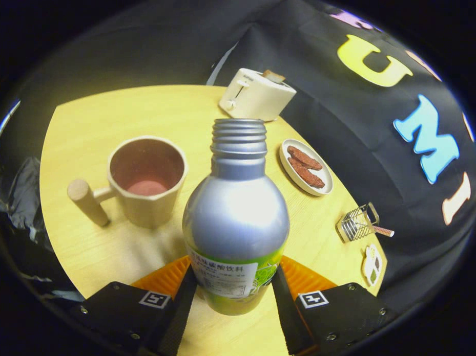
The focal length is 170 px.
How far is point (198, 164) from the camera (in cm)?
32.8
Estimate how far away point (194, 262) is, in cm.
9.4
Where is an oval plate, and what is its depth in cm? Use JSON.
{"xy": [323, 173], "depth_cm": 47.7}
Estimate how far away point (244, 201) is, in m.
0.078
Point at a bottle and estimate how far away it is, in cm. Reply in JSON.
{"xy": [236, 220], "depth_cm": 7.5}
